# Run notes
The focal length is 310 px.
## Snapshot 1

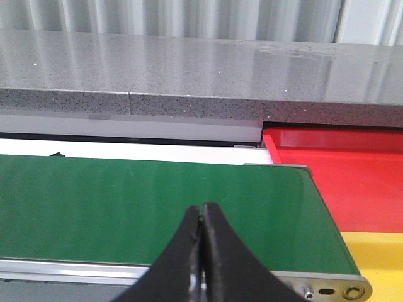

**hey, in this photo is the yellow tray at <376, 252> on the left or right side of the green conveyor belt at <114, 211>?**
Right

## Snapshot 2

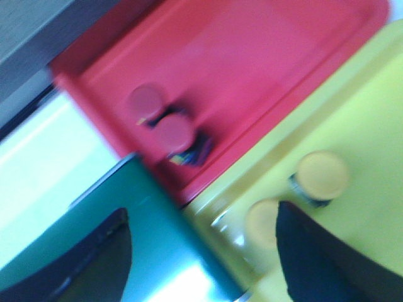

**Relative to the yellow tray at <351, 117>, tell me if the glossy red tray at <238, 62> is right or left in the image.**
Left

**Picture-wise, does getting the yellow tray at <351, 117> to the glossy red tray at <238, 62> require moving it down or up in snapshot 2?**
Up

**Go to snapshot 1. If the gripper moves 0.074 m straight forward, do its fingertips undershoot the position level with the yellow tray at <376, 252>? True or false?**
True

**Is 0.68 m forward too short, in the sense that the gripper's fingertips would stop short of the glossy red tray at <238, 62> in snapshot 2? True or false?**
False

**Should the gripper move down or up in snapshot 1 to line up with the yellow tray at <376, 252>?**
Down

